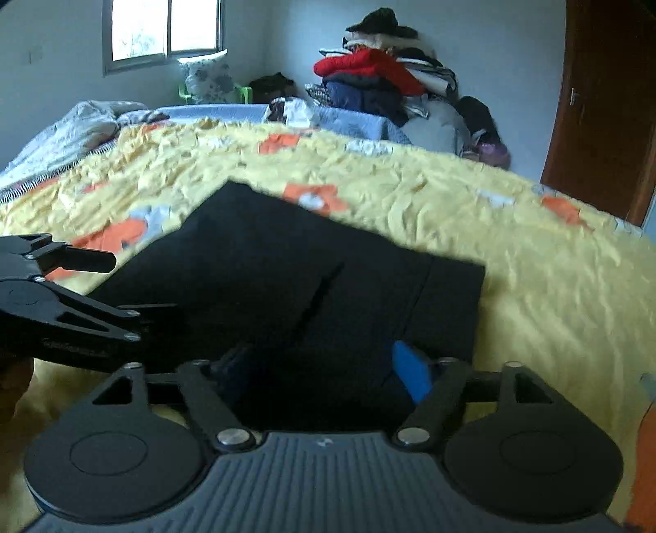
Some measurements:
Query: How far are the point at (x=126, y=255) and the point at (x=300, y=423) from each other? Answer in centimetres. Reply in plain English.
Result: The point at (x=126, y=255) and the point at (x=300, y=423) are 26.4 cm apart.
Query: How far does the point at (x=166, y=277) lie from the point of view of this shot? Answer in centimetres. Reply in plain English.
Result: The estimated depth of the point at (x=166, y=277) from the camera is 20.2 cm.
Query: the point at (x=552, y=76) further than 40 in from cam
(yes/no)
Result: Yes
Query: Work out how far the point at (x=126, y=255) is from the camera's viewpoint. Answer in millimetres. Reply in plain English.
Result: Relative to the camera, the point at (x=126, y=255) sits at a depth of 267 mm.
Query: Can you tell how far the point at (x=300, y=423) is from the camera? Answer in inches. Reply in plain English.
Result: The camera is separated from the point at (x=300, y=423) by 4.5 in.
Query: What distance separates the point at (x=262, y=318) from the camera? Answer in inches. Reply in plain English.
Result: The distance between the lens and the point at (x=262, y=318) is 6.9 in.
